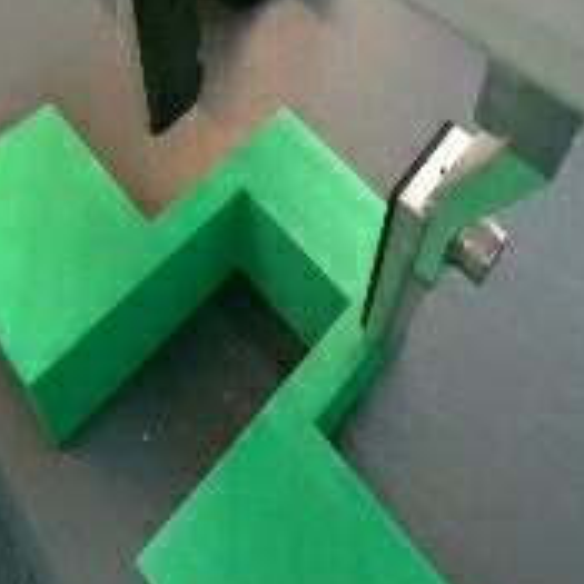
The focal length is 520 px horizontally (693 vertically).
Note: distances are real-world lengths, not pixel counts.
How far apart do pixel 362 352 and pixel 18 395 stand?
0.101 metres

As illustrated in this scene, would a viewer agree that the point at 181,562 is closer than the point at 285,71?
Yes

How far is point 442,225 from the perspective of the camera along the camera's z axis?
117 millimetres

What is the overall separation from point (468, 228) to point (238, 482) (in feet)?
0.222

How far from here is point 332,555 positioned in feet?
0.365

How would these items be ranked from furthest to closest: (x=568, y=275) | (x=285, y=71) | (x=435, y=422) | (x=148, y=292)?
(x=285, y=71) > (x=568, y=275) > (x=435, y=422) > (x=148, y=292)

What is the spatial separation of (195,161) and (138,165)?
0.84 inches

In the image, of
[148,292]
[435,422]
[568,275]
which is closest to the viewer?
[148,292]

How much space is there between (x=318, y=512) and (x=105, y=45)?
179mm

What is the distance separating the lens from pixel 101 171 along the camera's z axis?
0.149m

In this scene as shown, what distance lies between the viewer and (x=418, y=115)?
221 millimetres

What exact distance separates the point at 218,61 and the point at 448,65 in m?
0.102

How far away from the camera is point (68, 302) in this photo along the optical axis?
129 millimetres

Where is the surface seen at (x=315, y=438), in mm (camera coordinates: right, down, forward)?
(5, 26, 122)

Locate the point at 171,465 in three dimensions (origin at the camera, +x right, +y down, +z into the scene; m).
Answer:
(-0.034, 0.037, 0.145)

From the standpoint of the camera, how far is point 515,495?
155 mm

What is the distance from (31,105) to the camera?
199 millimetres

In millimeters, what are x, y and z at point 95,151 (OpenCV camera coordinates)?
(-75, -40, 193)

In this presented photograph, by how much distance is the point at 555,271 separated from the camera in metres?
0.193

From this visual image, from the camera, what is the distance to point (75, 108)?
201 millimetres

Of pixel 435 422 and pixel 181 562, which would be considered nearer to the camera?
pixel 181 562

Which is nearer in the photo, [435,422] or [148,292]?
[148,292]

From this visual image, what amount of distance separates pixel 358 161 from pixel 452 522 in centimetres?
10.5
